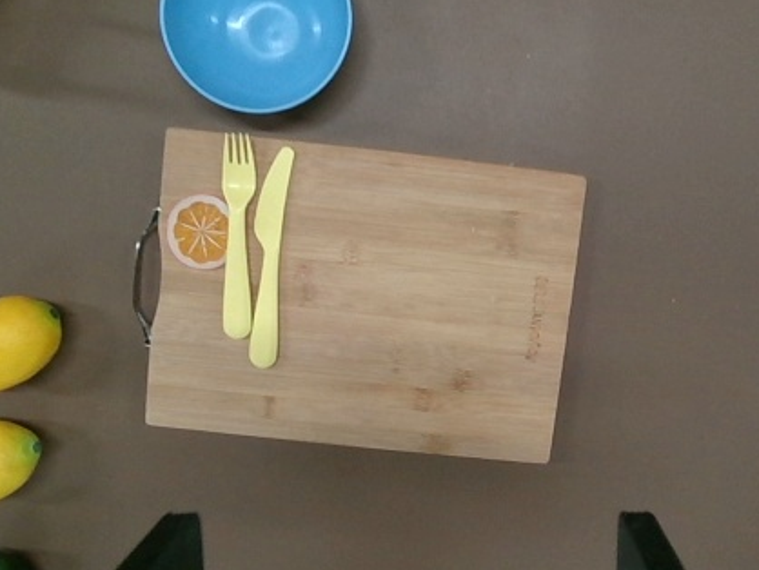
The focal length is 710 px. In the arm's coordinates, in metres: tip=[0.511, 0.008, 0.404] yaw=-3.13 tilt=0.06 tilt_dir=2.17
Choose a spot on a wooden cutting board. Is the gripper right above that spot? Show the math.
Wooden cutting board: at (427, 267)
Where the gripper would land: (427, 271)
Error right in the image ≈ 0.000 m
Error up in the image ≈ 0.003 m
Image right, in the arm's axes = (cos(yaw), sin(yaw)) = (cos(-3.13), sin(-3.13)) = (-1.000, -0.012)
Image up, in the arm's axes = (-sin(yaw), cos(yaw)) = (0.012, -1.000)
Move = error right * image right + error up * image up = 0.000 * (-1.000, -0.012) + 0.003 * (0.012, -1.000) = (0.000, -0.003) m
Target = tip + move = (0.511, 0.008) + (0.000, -0.003) = (0.511, 0.005) m
Distance to move = sqrt(0.000^2 + (-0.003)^2) = 0.003 m
Lined up (within 0.02 m)? 0.003 < 0.02, so yes
